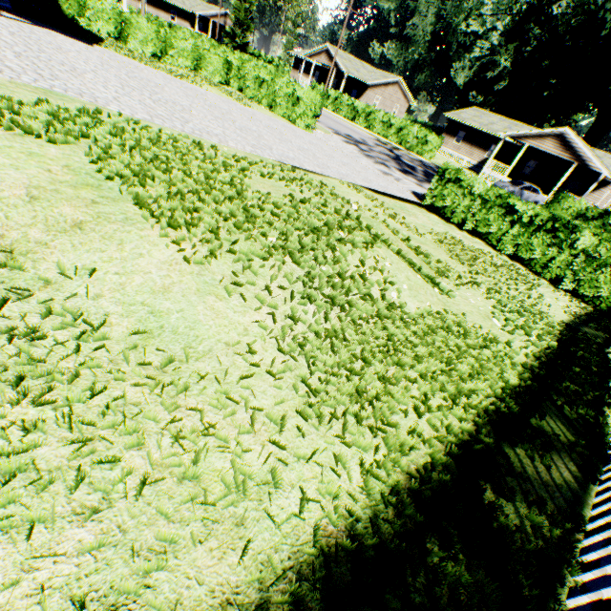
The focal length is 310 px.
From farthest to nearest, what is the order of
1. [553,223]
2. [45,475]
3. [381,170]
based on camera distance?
[381,170]
[553,223]
[45,475]

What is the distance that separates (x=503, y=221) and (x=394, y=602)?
12655 millimetres

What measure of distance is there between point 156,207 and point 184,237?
0.52 metres

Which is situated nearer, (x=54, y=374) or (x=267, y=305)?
(x=54, y=374)

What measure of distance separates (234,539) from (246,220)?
2.74 metres

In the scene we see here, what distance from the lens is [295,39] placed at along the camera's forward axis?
2788 inches

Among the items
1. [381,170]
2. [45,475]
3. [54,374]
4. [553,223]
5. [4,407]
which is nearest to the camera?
[45,475]

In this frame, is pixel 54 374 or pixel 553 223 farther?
pixel 553 223

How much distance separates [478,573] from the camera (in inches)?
67.4

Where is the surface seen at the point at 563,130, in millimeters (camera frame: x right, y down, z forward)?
(24633, -16710, 29141)

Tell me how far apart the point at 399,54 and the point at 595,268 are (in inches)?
3387

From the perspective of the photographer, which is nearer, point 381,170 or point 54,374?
point 54,374

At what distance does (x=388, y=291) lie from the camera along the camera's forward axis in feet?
12.7

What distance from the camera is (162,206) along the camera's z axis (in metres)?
2.67

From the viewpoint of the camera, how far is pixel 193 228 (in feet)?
8.59

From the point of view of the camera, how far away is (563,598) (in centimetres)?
179

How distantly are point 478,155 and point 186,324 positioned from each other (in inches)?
1910

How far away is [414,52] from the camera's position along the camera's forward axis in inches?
2618

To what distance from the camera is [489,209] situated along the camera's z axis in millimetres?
11414

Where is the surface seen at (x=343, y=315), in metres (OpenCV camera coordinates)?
(0.37, 0.10, 3.00)

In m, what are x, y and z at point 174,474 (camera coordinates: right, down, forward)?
(-0.67, 0.87, 1.56)

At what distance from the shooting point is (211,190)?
11.2 ft

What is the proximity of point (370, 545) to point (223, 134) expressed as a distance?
29.6 feet
